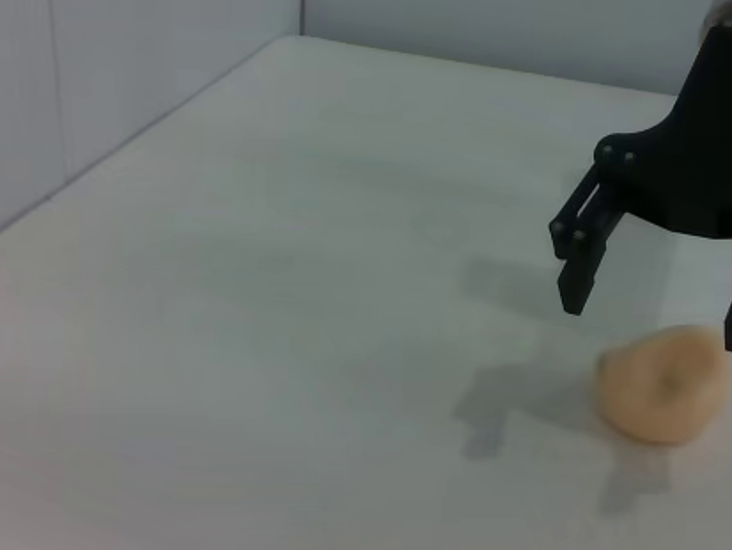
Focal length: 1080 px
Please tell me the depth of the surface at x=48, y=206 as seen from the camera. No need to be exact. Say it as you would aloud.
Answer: sixty-seven centimetres
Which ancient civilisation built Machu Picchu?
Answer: The Inca
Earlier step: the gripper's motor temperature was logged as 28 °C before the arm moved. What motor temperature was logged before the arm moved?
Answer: 28 °C
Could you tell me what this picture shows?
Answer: A black robot gripper reaches in from the right over a pale surface with a round, tan, doughnut-like object on it and light grey walls behind.
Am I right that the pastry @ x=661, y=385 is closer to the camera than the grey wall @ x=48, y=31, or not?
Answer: yes
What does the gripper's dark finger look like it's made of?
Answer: Black plastic or painted metal
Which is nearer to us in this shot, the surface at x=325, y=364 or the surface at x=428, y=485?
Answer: the surface at x=428, y=485
